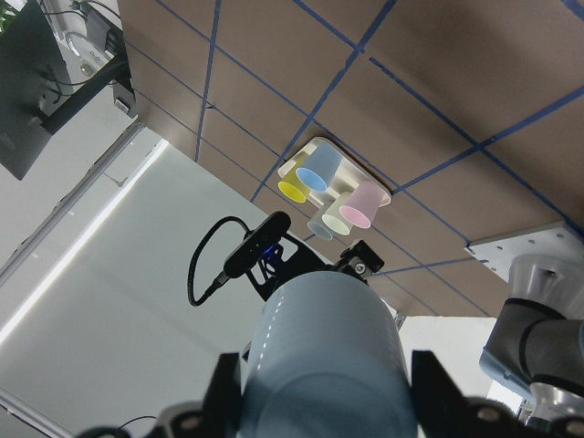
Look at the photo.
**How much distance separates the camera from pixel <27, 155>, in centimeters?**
Its depth is about 120.5cm.

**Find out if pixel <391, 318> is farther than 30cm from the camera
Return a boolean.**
False

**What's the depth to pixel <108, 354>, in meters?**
About 2.274m.

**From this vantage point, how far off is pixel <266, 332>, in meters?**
Estimated at 0.183m.

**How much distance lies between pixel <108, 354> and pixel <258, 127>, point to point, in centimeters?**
roughly 182.5cm

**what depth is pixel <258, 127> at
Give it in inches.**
Pixel <258, 127> sits about 39.7in away.

